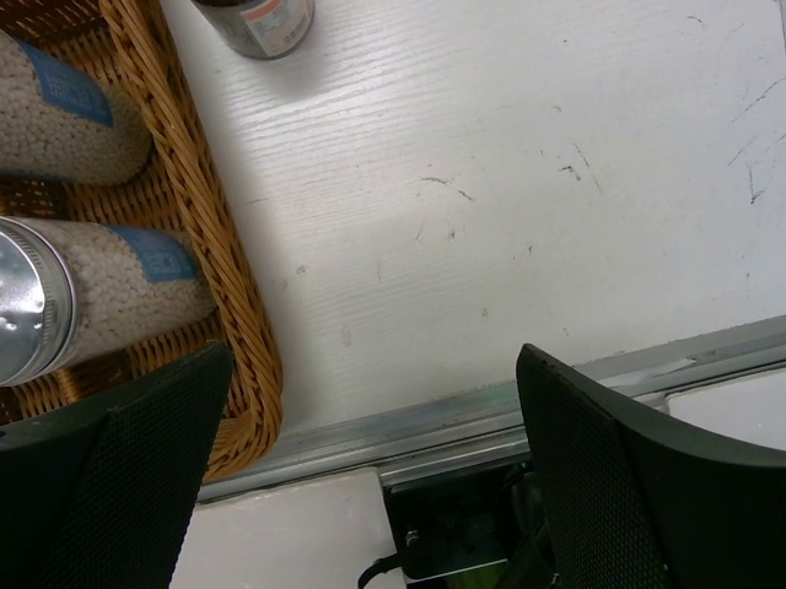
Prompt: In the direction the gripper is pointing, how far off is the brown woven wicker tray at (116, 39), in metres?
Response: around 0.164 metres

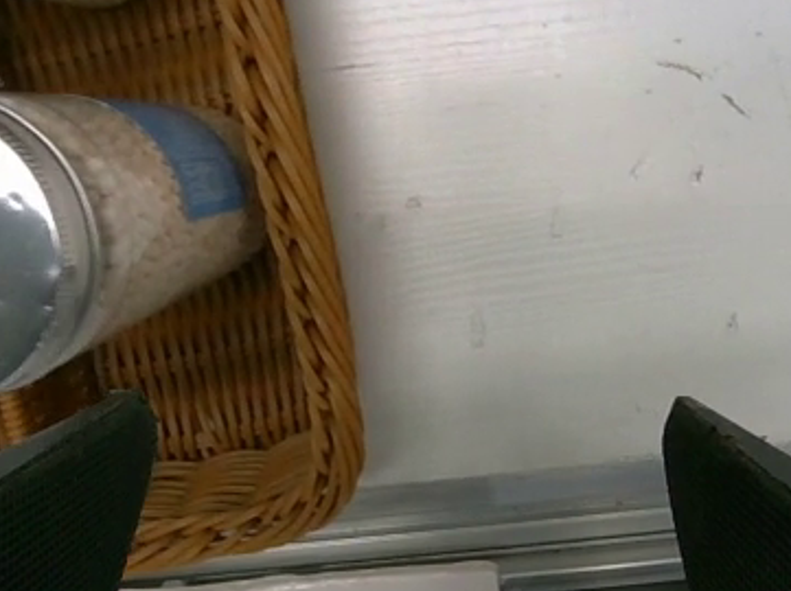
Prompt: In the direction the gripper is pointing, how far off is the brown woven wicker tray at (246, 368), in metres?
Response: around 0.103 metres

